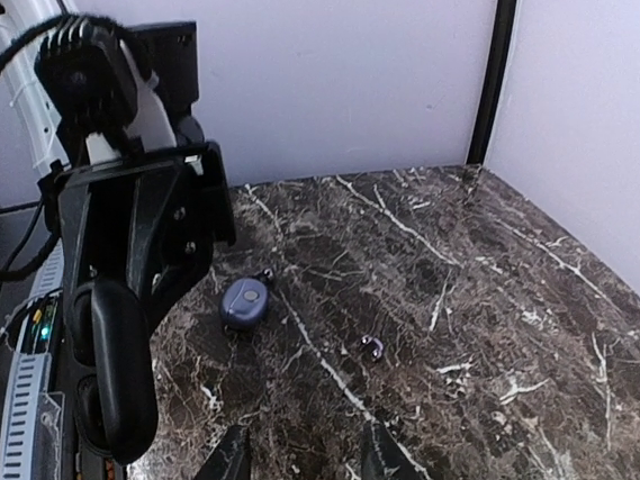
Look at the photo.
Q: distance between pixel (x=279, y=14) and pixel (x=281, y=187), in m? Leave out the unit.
0.29
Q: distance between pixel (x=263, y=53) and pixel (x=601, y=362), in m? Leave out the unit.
0.65
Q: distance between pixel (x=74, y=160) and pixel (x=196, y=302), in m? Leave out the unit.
0.20
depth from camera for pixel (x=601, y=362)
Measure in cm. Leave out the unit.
36
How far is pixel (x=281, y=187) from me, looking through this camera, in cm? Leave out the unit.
64
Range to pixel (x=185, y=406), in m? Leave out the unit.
0.30
